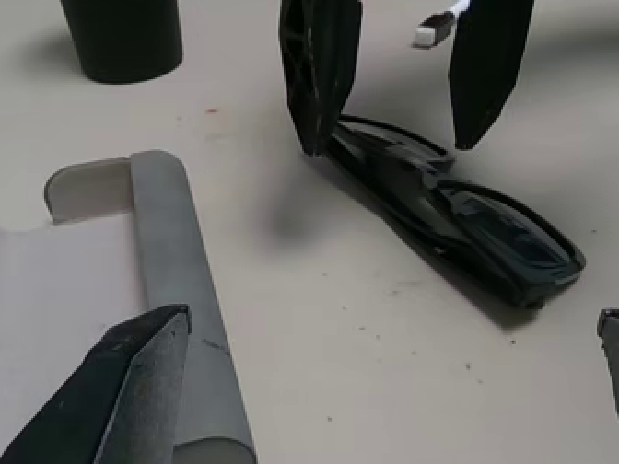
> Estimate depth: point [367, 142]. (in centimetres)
Roughly 30.1 cm
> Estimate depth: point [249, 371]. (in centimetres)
Roughly 22.3 cm
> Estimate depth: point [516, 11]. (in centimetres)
Roughly 24.3 cm
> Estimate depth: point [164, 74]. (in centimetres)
Roughly 41.9 cm
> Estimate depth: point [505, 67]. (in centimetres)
Roughly 25.3 cm
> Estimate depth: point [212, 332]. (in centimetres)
Roughly 20.1 cm
